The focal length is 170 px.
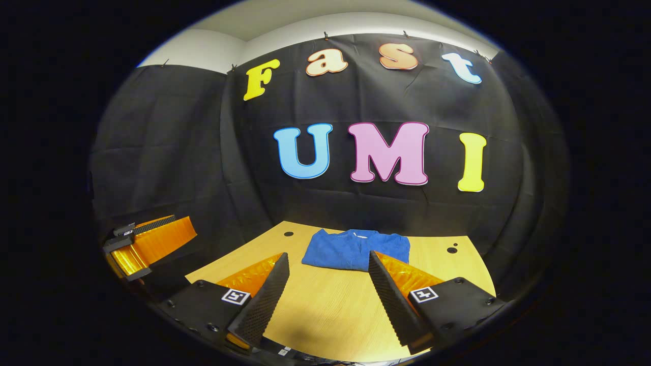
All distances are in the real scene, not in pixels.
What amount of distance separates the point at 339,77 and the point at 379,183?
2.071ft

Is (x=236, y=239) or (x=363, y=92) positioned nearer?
(x=363, y=92)

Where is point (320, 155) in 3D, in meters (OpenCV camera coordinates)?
(-0.034, -0.175, 0.778)

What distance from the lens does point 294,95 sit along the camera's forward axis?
732 mm

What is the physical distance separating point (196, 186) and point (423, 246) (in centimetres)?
136.3

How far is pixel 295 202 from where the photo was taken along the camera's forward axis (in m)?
0.938

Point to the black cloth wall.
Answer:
(168, 153)

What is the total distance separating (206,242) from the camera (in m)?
0.853

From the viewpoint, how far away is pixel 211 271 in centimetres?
46.5

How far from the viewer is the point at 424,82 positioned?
49.2 centimetres

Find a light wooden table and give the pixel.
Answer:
[335, 315]

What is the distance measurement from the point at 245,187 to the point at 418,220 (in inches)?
39.25

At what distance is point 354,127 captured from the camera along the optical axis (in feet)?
2.226

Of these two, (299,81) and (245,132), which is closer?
(299,81)

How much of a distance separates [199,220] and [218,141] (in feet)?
1.998

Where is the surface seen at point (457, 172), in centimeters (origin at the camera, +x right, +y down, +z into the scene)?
(57.9, -7.7, 54.9)

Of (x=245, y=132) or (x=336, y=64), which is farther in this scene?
(x=245, y=132)

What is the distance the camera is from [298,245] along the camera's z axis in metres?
0.741

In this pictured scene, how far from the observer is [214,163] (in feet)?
2.707
